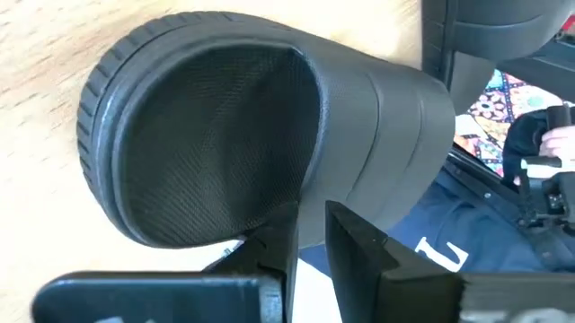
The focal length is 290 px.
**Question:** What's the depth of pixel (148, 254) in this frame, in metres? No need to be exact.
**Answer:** It's roughly 0.15 m from the lens.

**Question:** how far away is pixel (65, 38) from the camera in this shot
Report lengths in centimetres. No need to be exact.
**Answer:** The camera is 8 cm from pixel (65, 38).

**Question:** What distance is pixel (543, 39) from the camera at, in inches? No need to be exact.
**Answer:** 7 in from the camera.

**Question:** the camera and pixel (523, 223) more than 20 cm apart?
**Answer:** Yes

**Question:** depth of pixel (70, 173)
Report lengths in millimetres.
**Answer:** 101 mm from the camera.

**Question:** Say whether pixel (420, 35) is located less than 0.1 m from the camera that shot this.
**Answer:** No

